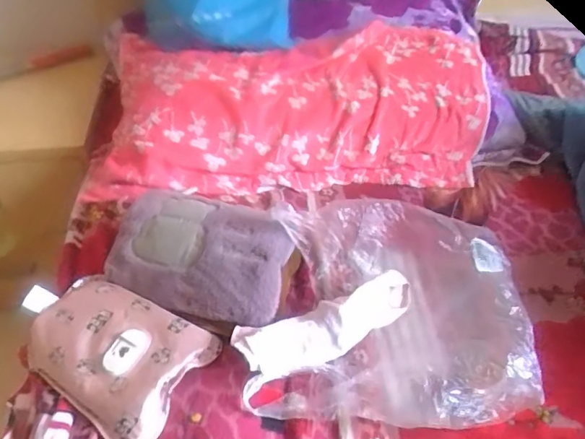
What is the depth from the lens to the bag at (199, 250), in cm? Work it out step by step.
Edge pixels: (113, 243), (281, 282)
Physical span across the line of sight ≈ 22.9 cm
Span in the image = √((281 - 113)² + (282 - 243)²) = 172 px
Focal length ≈ 520 px
Depth = focal length × physical span / span in the image = 520 × 22.9 / 172 = 69.2 cm
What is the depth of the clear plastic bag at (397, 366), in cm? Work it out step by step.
Edge pixels: (243, 389), (543, 389)
Physical span across the line of sight ≈ 37.8 cm
Span in the image = 543 - 243 = 300 px
Depth = focal length × physical span / span in the image = 520 × 37.8 / 300 = 65.5 cm
